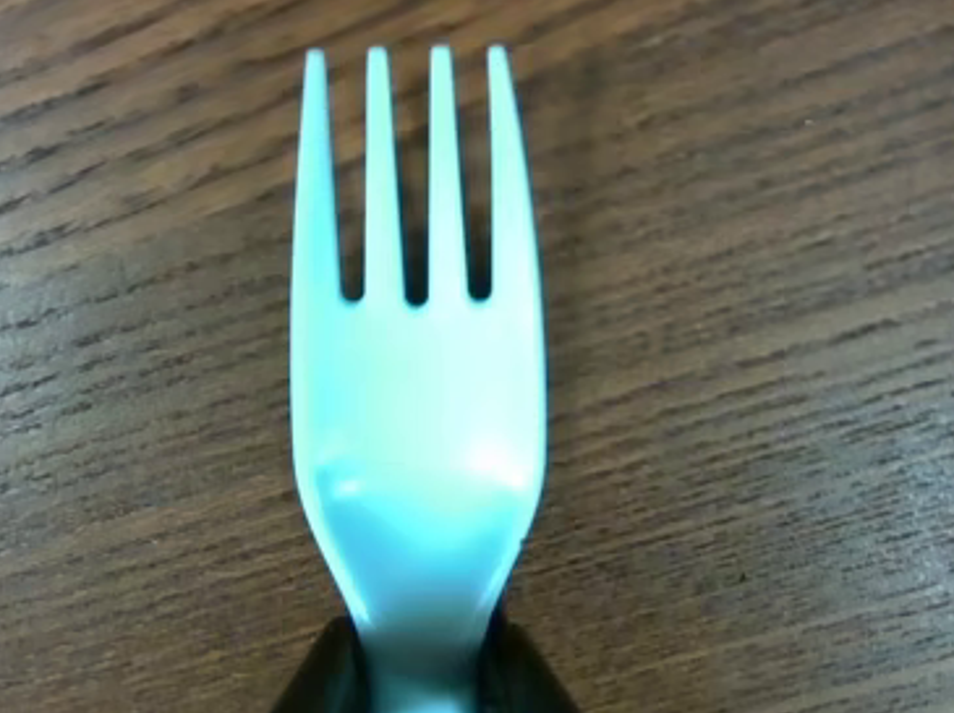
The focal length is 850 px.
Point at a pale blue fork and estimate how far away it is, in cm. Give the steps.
Position in the image: (416, 374)
Edge pixels: (294, 433), (544, 433)
Size in pixels = 544 - 294 = 250 px
Real size ≈ 2.6 cm
Distance = focal length × real size / size in pixels = 850 × 2.6 / 250 = 8.8 cm
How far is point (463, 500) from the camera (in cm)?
8.6
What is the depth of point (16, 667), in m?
0.100
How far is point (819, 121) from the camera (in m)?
0.084
